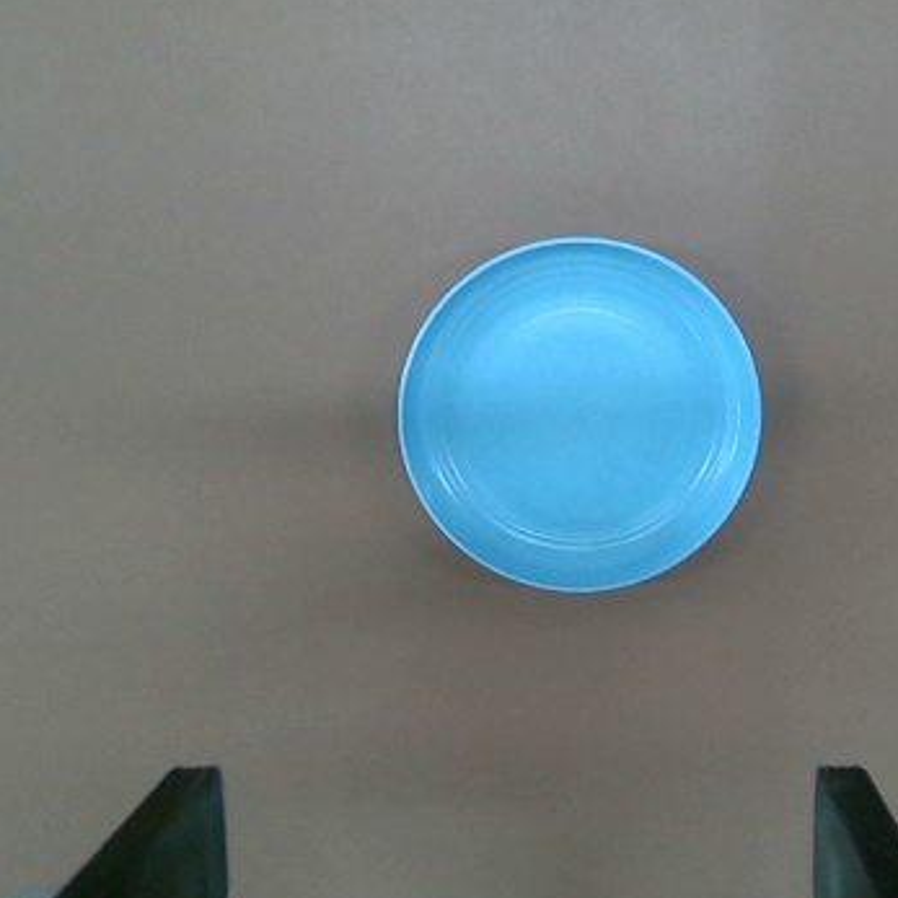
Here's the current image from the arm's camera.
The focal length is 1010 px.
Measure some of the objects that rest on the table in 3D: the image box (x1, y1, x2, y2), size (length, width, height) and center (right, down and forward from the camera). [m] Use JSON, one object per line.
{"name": "blue plate", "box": [399, 238, 761, 593], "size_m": [0.192, 0.192, 0.023], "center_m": [0.072, -0.018, 0.558]}

